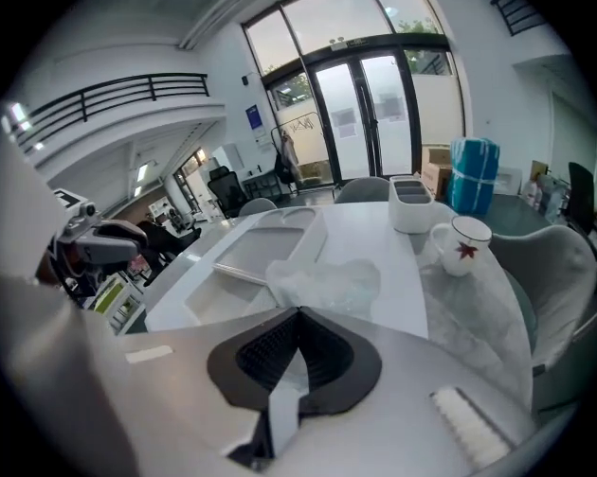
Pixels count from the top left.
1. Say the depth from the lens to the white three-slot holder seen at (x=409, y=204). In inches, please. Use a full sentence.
The white three-slot holder seen at (x=409, y=204) has a depth from the camera of 10.7 inches.
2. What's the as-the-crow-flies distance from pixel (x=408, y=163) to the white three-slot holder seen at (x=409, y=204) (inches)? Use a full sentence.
Measured point to point, pixel (x=408, y=163) and the white three-slot holder seen at (x=409, y=204) are 107.2 inches apart.
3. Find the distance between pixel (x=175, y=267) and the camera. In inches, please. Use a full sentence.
The estimated depth of pixel (x=175, y=267) from the camera is 21.2 inches.
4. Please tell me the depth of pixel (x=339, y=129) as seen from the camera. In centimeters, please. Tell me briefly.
Along the camera's viewing axis, pixel (x=339, y=129) is 213.4 centimeters out.
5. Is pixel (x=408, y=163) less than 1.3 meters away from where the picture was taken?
nope
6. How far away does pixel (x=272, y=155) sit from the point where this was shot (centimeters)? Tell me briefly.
From the lens, pixel (x=272, y=155) is about 266.2 centimeters away.
